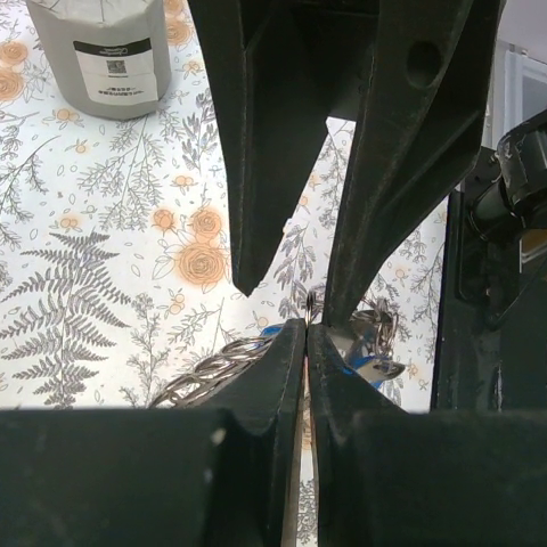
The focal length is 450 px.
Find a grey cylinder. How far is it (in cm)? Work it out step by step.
Location: (100, 58)
Opposite edges: (47, 59), (169, 59)
Size in the image = 169 - 47 = 122 px
Physical size ~ 10.4 cm
Depth = focal length * physical size / size in the image = 450 * 10.4 / 122 = 38.4 cm
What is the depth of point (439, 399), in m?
0.415
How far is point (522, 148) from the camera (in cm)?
38.4
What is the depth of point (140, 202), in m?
0.417
